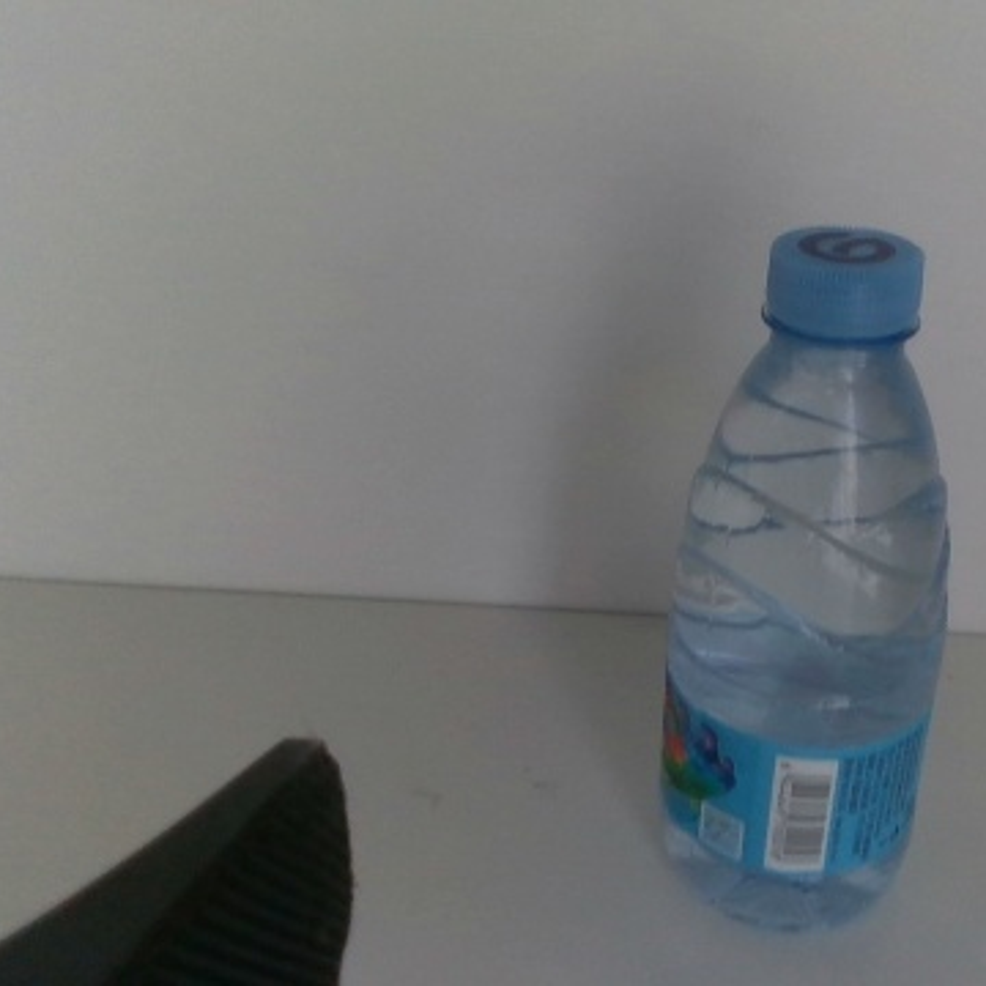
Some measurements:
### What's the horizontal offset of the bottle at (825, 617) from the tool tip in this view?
33 millimeters to the right

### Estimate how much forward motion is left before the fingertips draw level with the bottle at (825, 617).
147 millimeters

